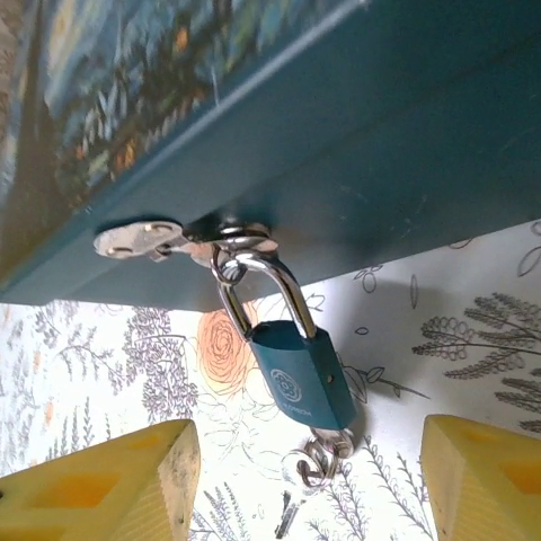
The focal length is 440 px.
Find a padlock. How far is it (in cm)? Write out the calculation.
Position in the image: (295, 354)
Edges: (239, 251), (334, 428)
Size in pixels = √((334 − 239)² + (428 − 251)²) = 201 px
Physical size ≈ 4.8 cm
Distance from the camera = focal length × physical size ÷ size in pixels = 440 × 4.8 ÷ 201 = 10.5 cm
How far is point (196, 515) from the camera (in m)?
0.163
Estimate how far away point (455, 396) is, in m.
0.100
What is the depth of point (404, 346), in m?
0.112
